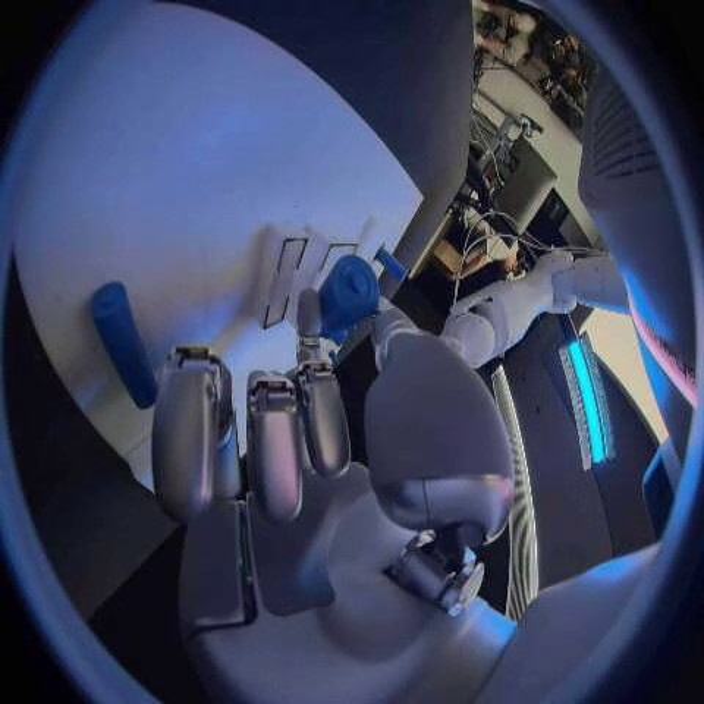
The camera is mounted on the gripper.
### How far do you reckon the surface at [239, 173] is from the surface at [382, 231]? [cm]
~18.9cm

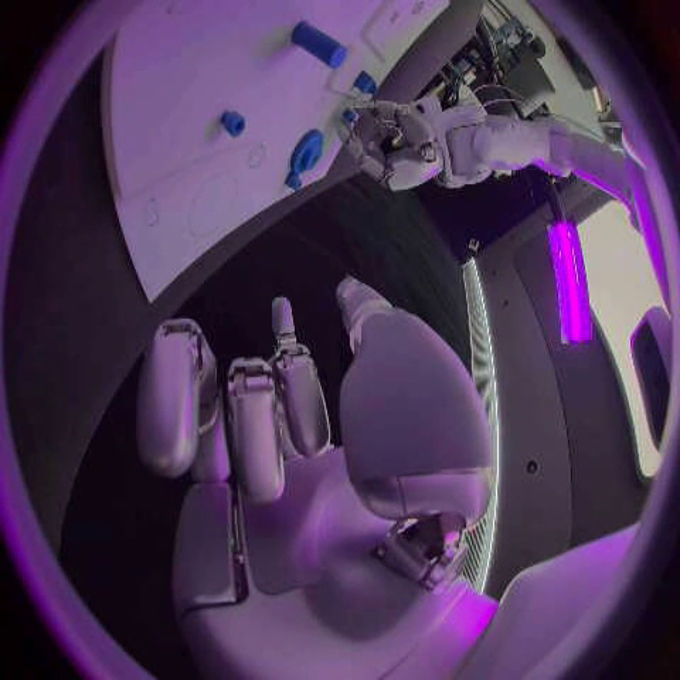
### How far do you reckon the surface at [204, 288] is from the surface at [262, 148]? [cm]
~18.5cm

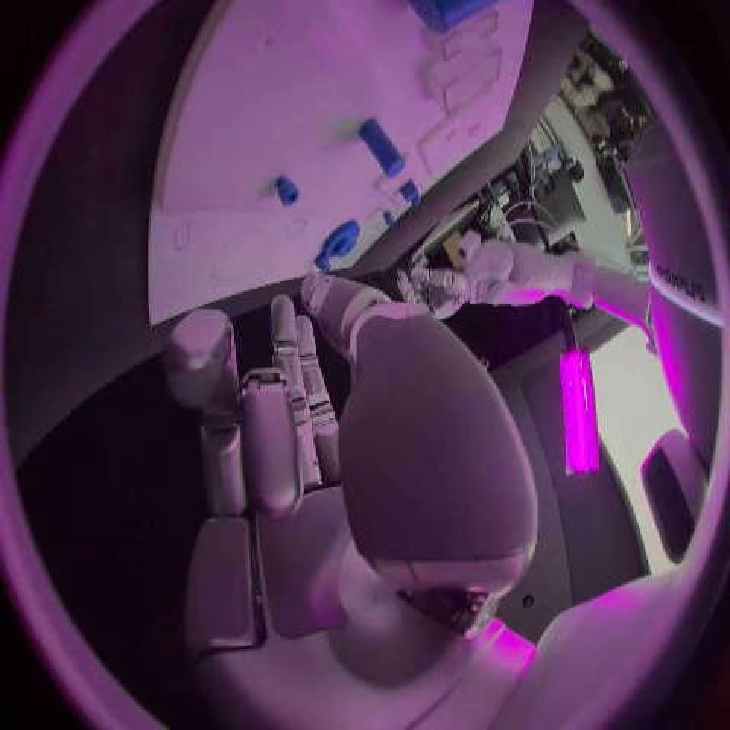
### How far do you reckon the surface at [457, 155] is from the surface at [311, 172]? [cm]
~26.3cm

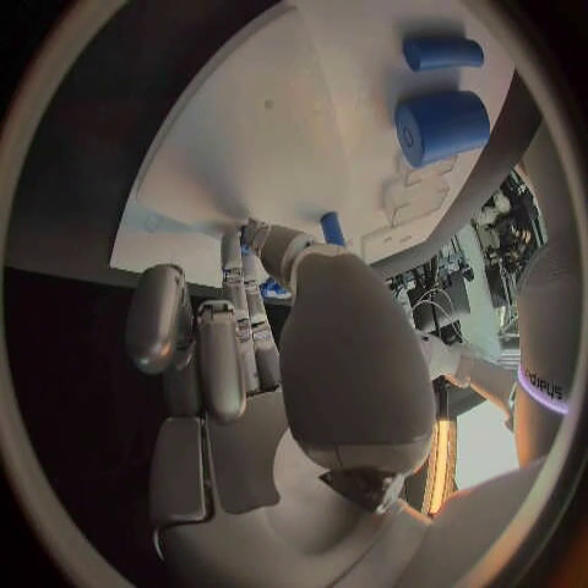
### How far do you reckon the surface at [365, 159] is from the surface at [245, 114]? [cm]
~8.8cm

